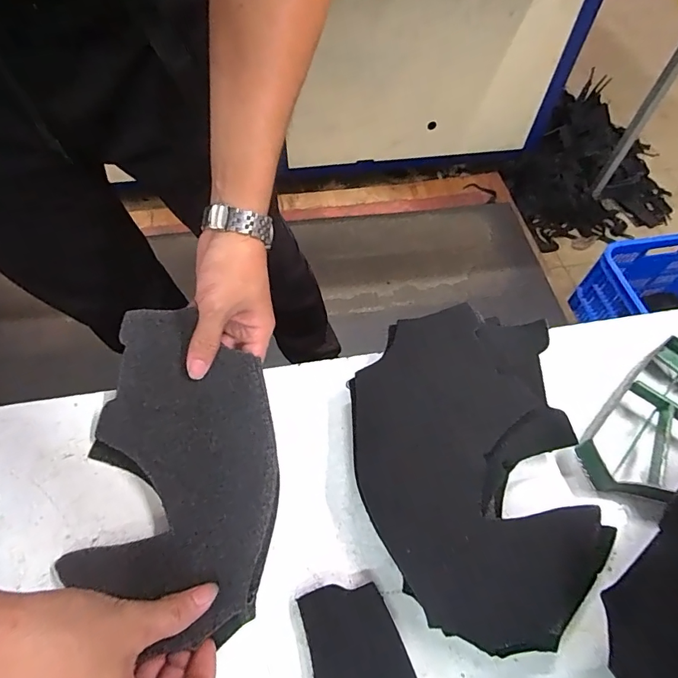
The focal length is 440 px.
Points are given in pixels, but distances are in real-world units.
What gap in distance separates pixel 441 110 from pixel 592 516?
61.11 inches

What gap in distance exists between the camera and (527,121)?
4.757 feet

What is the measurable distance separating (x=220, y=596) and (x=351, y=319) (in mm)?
894

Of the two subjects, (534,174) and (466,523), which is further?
(534,174)

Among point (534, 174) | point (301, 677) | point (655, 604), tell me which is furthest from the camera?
point (534, 174)

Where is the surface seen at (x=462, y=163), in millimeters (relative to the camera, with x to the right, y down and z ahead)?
(489, -692, 1743)

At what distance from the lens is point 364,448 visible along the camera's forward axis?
35.5 centimetres

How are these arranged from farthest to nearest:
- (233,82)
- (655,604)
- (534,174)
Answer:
(534,174), (233,82), (655,604)

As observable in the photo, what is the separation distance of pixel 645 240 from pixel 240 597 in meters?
1.33

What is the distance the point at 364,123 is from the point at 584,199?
33.87 inches

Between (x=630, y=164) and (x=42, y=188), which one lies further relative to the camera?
(x=630, y=164)

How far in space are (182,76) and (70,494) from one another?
38.7 centimetres

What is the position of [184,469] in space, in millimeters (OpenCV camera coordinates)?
(-124, 104, 353)

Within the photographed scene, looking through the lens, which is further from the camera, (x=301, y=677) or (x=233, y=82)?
(x=233, y=82)

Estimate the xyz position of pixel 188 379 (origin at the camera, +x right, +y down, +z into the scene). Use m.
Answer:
(-0.128, 0.035, 0.375)

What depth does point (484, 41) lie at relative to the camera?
1.34 meters

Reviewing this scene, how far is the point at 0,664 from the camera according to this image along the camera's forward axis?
208mm

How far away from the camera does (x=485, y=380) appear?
1.254 ft

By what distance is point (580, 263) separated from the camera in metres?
1.50

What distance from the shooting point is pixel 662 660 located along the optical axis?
232 millimetres

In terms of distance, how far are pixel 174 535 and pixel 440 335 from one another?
0.27 meters

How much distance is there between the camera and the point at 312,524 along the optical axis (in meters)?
0.36

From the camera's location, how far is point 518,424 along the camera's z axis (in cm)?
35.8
